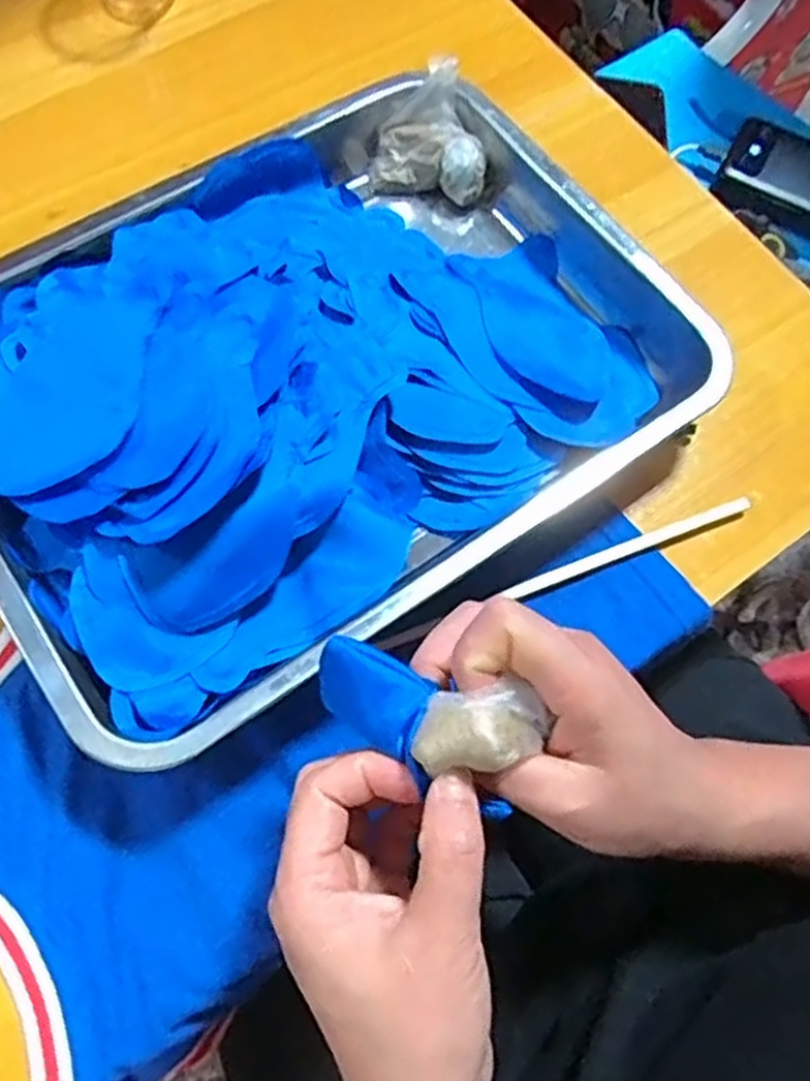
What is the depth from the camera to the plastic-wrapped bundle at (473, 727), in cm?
24.8
